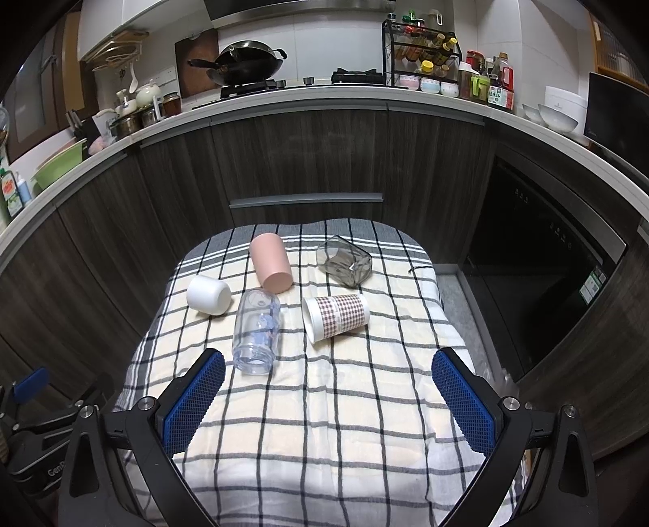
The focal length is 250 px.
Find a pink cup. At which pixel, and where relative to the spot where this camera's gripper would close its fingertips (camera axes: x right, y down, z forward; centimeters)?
(270,264), offset (-10.2, -6.1, 30.6)

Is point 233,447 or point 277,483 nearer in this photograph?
point 277,483

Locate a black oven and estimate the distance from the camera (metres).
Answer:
[539, 264], 0.501 metres

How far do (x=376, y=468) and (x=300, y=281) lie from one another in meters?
0.35

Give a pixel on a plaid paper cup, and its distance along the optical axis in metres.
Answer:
[335, 318], 0.350 metres

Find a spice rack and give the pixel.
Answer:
[420,49]

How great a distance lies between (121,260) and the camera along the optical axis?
69.3 centimetres

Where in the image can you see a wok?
(243, 61)

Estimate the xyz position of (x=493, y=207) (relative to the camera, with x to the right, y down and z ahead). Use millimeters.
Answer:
(586, -249, 716)

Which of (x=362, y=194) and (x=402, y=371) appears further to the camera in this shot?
(x=362, y=194)

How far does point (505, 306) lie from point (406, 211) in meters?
0.50

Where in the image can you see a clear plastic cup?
(256, 336)

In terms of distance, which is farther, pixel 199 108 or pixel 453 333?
pixel 199 108

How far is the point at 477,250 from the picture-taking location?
0.88 m

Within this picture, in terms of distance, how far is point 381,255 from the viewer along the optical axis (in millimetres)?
524

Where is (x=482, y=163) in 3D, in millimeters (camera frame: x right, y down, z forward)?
(561, -416, 713)

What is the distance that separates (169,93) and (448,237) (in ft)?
5.13

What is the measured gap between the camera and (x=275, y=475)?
23.4 cm

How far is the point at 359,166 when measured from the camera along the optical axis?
30.54 inches

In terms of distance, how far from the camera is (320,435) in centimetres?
27.3

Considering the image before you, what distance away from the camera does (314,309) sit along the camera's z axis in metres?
0.35

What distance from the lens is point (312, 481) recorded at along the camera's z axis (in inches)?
8.97

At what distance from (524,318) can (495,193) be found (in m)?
0.43
